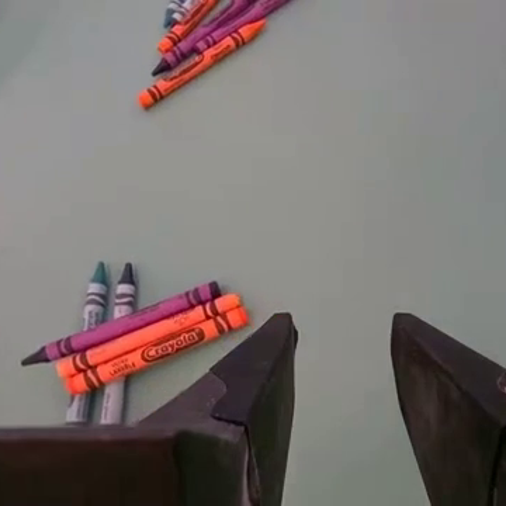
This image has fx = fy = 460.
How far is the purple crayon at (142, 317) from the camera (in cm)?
20.4
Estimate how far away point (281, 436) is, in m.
0.084
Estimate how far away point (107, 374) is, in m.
0.197
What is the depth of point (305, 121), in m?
0.260
